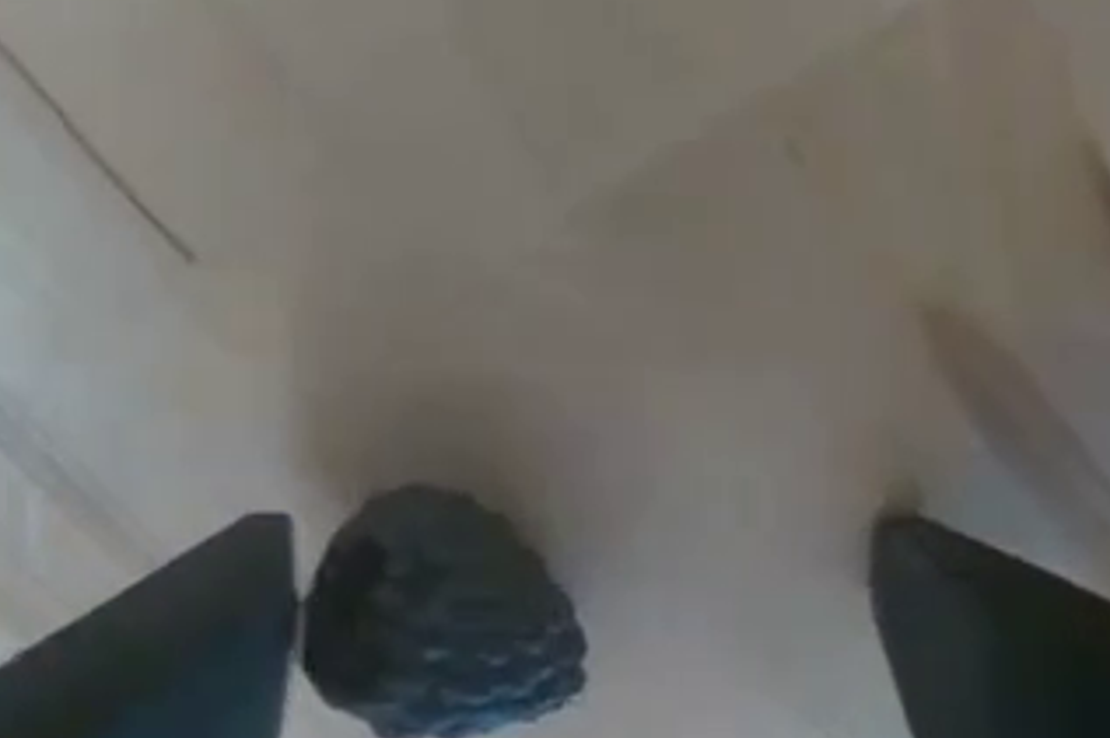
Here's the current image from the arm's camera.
To fit around the small dark berry, the fingers should spread 2.4 centimetres.
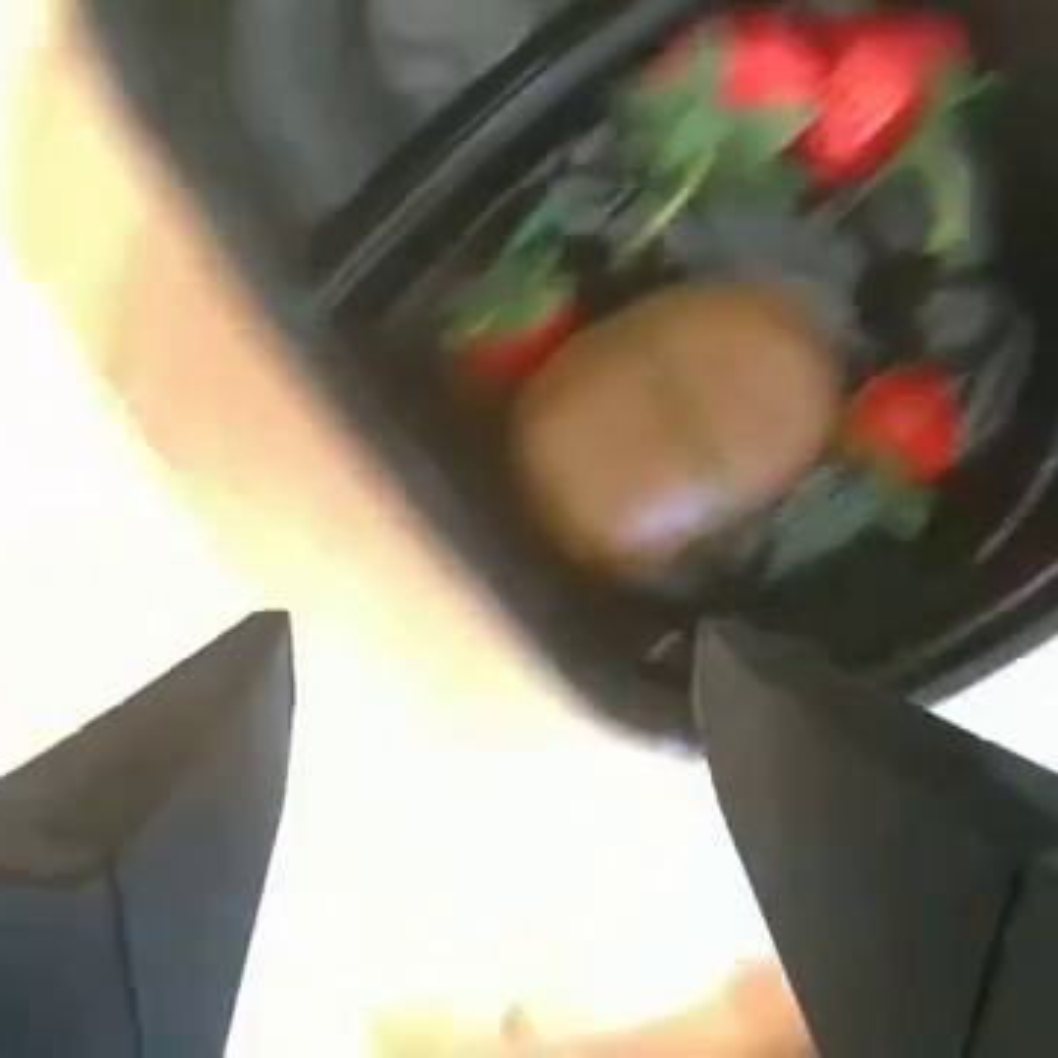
To fit around the brown kiwi, the fingers should spread 6.6 centimetres.
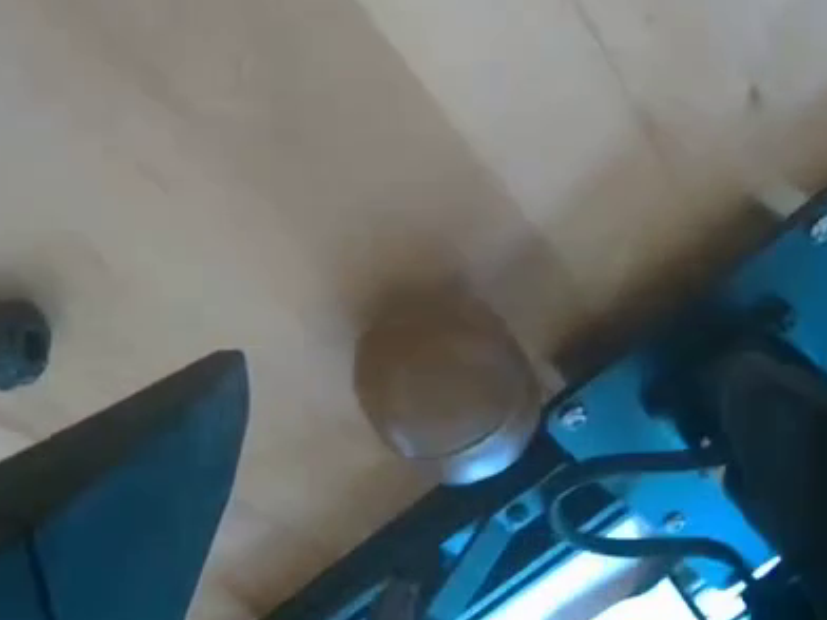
To fit around the kiwi, the fingers should spread 4.7 centimetres.
